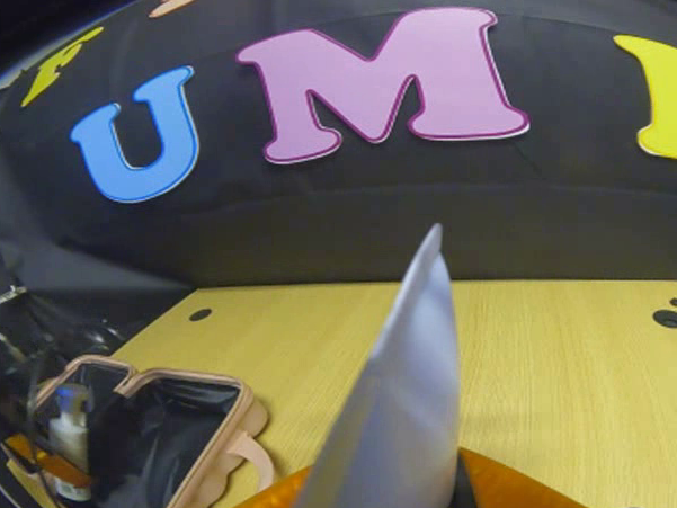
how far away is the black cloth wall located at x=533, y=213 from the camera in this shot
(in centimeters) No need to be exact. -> 46 centimeters
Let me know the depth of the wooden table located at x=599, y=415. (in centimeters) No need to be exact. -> 24 centimeters
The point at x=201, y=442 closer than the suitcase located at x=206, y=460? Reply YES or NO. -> NO
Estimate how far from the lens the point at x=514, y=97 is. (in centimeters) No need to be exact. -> 37 centimeters
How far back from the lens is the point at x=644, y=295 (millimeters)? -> 404 millimeters
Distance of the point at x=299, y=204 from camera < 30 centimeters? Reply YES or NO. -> NO
